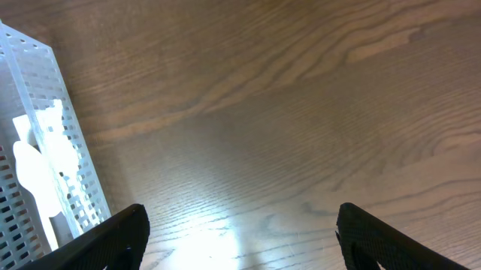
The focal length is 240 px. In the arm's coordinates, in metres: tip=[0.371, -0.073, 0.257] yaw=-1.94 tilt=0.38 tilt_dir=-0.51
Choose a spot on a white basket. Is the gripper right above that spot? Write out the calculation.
White basket: at (34, 94)
Spot straight below the gripper: (228, 148)
Offset right in the image ≈ -0.224 m
Offset up in the image ≈ 0.068 m
Image right, in the arm's axes = (cos(yaw), sin(yaw)) = (cos(-1.94), sin(-1.94)) = (-0.361, -0.933)
Image up, in the arm's axes = (-sin(yaw), cos(yaw)) = (0.933, -0.361)
Move = offset right × image right + offset up × image up = -0.224 × (-0.361, -0.933) + 0.068 × (0.933, -0.361) = (0.144, 0.184) m
New position = tip + move = (0.371, -0.073) + (0.144, 0.184) = (0.515, 0.111) m
Length of the move = √(0.144² + 0.184²) = 0.234 m
Lined up (within 0.02 m)? 0.234 ≥ 0.02, so no
